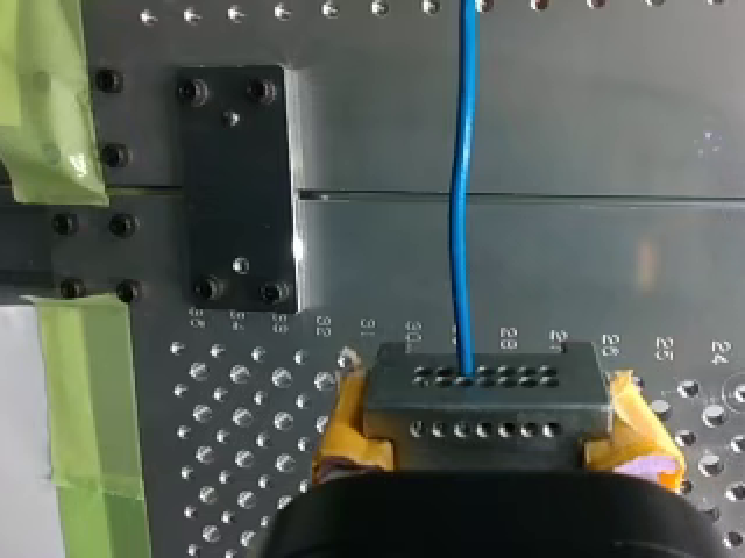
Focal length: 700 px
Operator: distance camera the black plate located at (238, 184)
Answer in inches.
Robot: Roughly 11.3 in.
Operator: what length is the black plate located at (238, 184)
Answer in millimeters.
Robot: Roughly 98 mm.
